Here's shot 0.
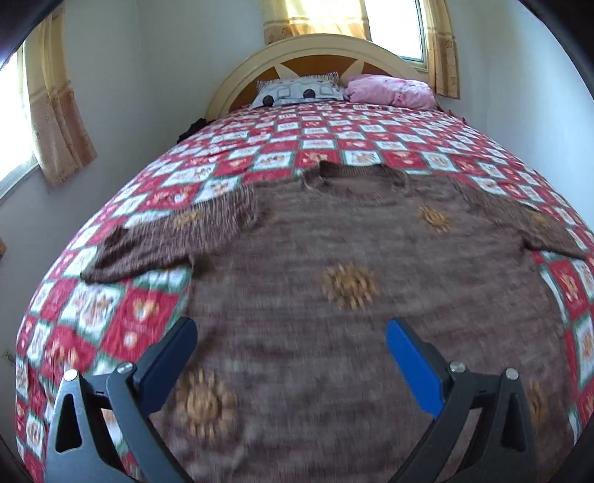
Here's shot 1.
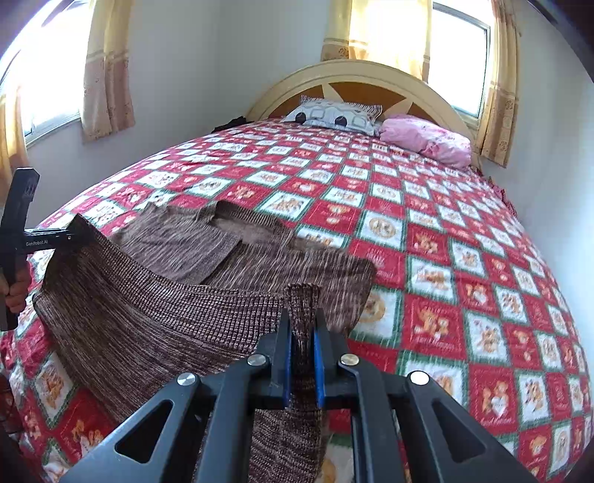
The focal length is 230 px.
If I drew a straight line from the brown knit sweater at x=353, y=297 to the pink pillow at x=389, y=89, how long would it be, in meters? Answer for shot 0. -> 1.413 meters
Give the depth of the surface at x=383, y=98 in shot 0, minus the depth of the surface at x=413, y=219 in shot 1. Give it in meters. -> 0.659 meters
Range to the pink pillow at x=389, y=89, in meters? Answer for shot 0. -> 1.073 meters
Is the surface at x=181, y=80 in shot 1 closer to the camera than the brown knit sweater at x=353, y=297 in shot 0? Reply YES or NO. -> NO
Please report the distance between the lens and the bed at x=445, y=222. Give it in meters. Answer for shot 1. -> 0.458 meters
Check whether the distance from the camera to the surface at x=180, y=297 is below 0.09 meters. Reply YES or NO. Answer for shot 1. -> NO
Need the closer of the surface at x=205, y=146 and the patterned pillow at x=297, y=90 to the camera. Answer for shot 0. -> The surface at x=205, y=146
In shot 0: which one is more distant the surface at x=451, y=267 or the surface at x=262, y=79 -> The surface at x=262, y=79
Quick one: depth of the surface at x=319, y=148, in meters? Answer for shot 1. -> 0.807 meters
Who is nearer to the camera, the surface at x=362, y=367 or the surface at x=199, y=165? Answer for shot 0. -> The surface at x=362, y=367
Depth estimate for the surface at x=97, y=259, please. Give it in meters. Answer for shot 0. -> 0.263 meters
